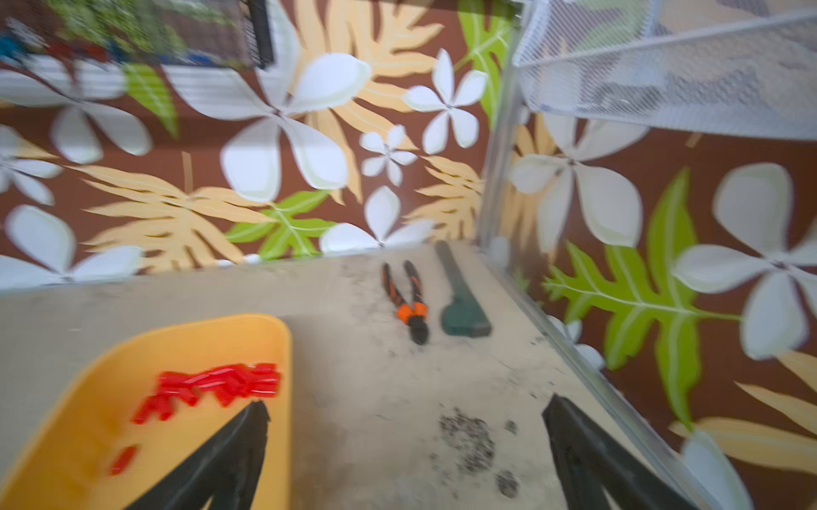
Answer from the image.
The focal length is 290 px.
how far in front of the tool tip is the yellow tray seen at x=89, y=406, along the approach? Approximately 8.9 cm
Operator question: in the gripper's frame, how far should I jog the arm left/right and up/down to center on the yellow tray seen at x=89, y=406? Left: 25.4 cm / down: 11.5 cm
